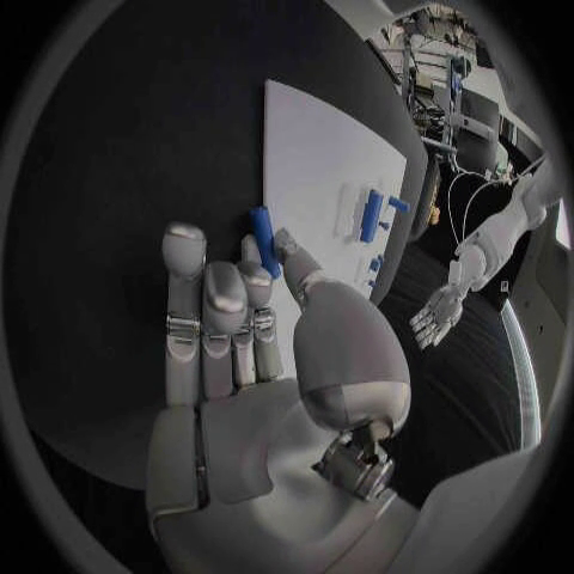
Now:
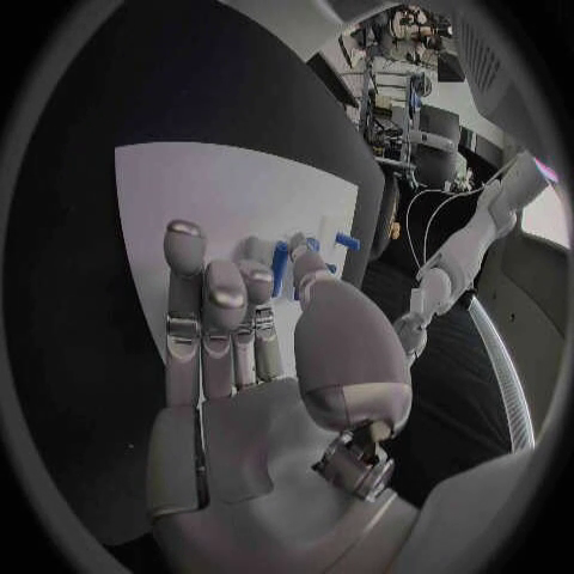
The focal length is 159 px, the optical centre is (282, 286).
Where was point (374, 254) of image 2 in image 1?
[413, 235]
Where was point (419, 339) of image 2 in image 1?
[455, 308]
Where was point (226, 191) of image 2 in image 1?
[326, 132]
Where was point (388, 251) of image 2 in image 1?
[425, 236]
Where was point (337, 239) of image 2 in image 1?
[389, 201]
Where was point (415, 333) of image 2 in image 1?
[452, 304]
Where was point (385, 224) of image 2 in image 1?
[425, 205]
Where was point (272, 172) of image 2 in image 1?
[352, 127]
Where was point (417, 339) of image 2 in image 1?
[454, 308]
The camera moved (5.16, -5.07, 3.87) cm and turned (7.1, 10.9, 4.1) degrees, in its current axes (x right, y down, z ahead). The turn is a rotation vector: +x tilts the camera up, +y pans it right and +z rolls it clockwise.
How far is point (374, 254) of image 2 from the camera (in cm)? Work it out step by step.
In image 1: (413, 235)
Lens distortion: too large to triangulate
Depth by eye ≈ 132.8 cm
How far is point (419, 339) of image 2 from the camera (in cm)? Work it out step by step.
In image 1: (455, 308)
Lens distortion: too large to triangulate
Depth by eye ≈ 28.6 cm
